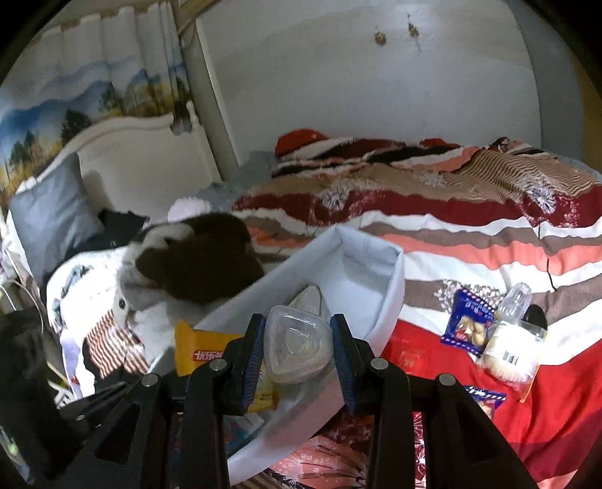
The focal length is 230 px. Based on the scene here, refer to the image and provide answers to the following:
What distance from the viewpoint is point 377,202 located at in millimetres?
489

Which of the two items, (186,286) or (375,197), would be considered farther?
(375,197)

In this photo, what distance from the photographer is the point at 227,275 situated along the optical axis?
1.121 feet

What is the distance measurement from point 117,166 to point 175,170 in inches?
16.12

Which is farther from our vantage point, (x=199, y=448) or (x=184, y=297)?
(x=184, y=297)

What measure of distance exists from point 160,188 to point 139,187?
142mm

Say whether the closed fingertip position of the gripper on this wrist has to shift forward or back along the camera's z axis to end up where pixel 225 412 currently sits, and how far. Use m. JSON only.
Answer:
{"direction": "back", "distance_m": 0.064}

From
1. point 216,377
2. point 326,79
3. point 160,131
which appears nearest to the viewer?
point 216,377

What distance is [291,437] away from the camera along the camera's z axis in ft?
0.477

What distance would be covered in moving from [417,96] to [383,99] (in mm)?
174

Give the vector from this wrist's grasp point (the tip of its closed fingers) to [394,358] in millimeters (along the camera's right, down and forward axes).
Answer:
(112, 78, 110)

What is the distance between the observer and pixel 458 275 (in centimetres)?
29.1

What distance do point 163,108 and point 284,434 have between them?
166.6cm

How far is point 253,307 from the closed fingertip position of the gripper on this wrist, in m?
0.141

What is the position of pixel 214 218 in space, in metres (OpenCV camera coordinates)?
(-0.185, -0.094, 0.484)

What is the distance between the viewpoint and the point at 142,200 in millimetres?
1048

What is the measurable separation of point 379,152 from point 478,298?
0.742 m

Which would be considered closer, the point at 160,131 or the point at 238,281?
the point at 238,281

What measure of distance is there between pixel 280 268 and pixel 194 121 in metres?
1.552

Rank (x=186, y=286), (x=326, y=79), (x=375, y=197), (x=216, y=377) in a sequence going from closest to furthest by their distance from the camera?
1. (x=216, y=377)
2. (x=186, y=286)
3. (x=375, y=197)
4. (x=326, y=79)

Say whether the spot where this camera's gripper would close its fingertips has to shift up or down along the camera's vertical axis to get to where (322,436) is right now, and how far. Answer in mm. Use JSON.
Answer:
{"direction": "down", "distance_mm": 154}

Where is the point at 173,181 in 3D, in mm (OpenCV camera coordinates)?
(-771, -493, 1225)

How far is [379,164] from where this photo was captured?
69.0 centimetres

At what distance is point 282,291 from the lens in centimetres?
27.7

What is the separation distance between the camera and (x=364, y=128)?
999 mm

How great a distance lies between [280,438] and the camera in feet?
0.449

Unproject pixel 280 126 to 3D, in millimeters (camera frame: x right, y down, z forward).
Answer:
(-105, -791, 1194)
